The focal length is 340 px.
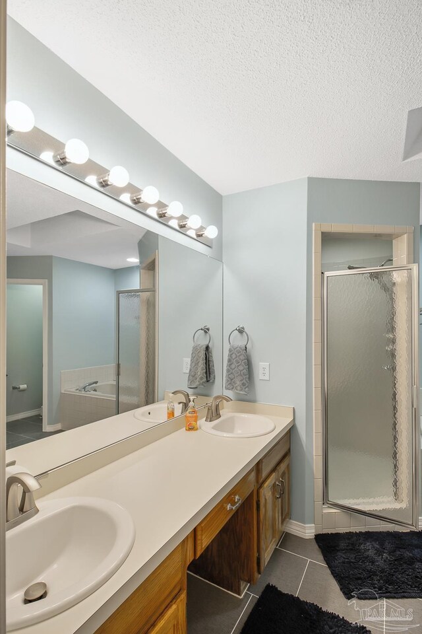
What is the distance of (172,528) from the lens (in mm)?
981

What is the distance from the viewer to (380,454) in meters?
2.12

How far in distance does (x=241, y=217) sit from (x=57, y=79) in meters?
1.46

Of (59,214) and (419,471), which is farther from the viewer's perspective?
(419,471)

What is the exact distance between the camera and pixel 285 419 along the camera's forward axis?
86.8 inches

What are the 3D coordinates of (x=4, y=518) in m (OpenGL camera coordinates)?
(-0.24, -0.24, -0.40)

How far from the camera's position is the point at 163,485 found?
1.25m

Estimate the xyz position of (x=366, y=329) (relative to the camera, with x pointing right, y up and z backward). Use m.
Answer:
(1.00, -0.08, -2.16)

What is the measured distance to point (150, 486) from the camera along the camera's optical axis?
124 cm

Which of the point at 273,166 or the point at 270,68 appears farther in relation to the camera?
the point at 273,166

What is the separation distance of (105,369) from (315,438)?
58.2 inches

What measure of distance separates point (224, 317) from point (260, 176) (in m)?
1.01

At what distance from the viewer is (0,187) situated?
1.31 ft

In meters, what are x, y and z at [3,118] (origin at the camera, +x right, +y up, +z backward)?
(-0.26, 0.24, -0.41)

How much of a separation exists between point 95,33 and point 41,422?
4.48 ft

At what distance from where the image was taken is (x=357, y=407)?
2.18 metres

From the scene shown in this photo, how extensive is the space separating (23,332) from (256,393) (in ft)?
5.41

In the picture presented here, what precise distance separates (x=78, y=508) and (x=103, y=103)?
5.21 ft

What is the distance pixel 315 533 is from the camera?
2.18m

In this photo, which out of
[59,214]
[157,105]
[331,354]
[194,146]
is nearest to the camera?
[59,214]

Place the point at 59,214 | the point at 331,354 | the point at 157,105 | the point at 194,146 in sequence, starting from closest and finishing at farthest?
the point at 59,214 < the point at 157,105 < the point at 194,146 < the point at 331,354

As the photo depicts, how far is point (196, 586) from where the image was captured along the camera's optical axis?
69.4 inches
